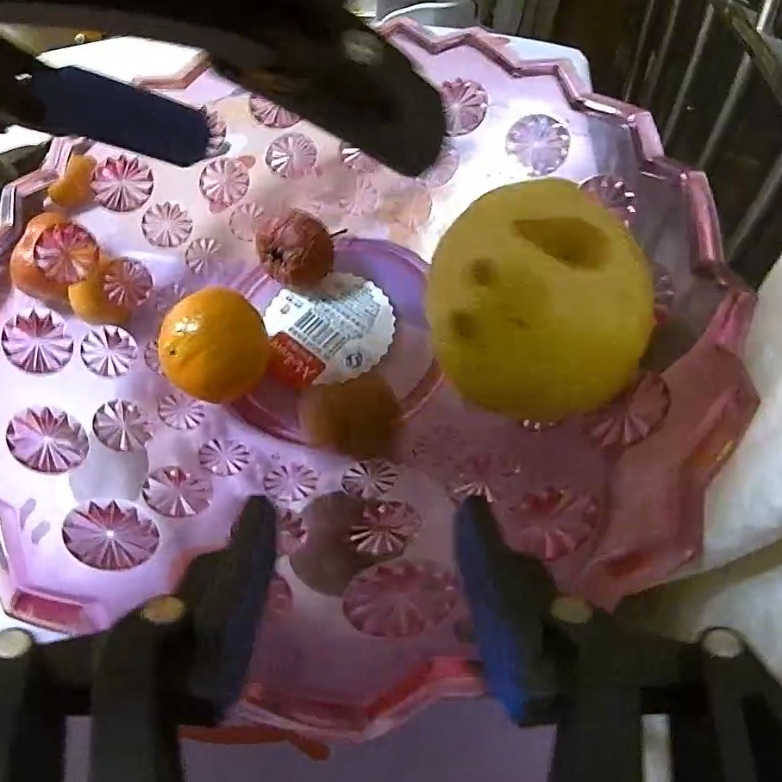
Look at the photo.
Tell me if the small brown wrinkled fruit at x=355, y=418 would slide into a 2.4 centimeters opening without touching the sides. Return JSON.

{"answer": false}

For my lab report, what is the width of the wrinkled brown-red fruit at x=293, y=243 in centimeters? Return JSON.

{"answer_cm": 3.0}

